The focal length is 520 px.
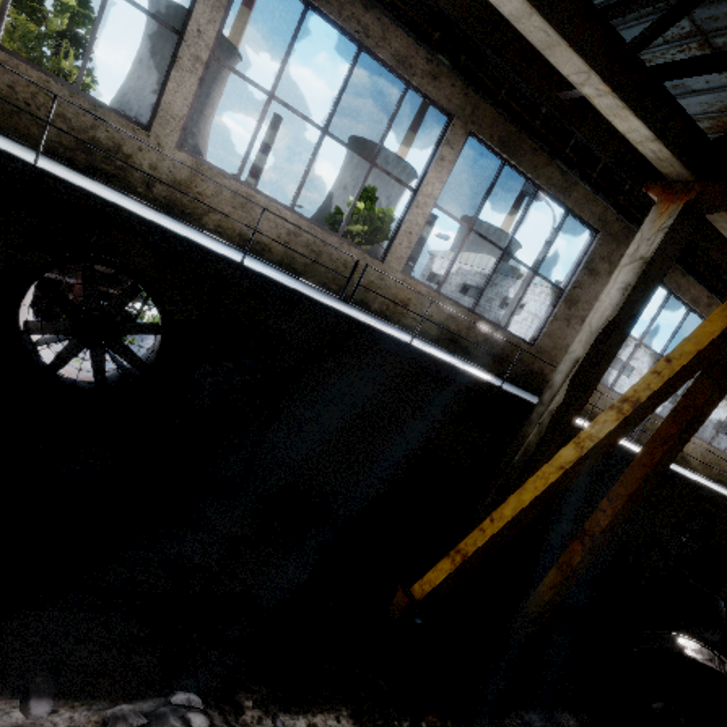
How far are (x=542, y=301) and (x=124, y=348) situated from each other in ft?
118

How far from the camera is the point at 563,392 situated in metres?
8.07

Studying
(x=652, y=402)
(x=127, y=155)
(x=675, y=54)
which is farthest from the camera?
(x=675, y=54)

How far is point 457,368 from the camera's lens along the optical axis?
778 cm

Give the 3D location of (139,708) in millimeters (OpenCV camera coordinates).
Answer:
(-2110, 3255, 4515)

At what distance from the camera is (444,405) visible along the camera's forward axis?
36.2 feet

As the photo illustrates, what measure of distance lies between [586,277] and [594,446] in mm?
5590

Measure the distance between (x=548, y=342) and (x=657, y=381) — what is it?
4.91m

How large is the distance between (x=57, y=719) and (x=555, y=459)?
20.9 feet

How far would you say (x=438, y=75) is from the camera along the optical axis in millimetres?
8975

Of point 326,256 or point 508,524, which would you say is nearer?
point 508,524

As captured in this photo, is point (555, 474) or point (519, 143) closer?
point (555, 474)

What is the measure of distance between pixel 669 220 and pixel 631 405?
2876 millimetres

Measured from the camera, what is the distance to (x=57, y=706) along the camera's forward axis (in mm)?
4276

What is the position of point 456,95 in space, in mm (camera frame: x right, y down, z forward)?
(1521, -4299, 9169)

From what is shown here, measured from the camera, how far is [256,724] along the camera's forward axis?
499cm

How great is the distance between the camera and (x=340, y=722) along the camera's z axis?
5493mm

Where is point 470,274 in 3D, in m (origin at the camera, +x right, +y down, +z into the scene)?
(9.72, -7.65, 48.55)

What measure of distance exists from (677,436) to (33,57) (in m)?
23.2

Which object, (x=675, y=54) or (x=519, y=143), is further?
(x=519, y=143)

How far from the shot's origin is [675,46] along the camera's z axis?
8267mm

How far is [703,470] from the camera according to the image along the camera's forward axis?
1530 centimetres

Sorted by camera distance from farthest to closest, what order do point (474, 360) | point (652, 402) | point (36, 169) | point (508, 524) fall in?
point (474, 360) > point (508, 524) > point (652, 402) > point (36, 169)
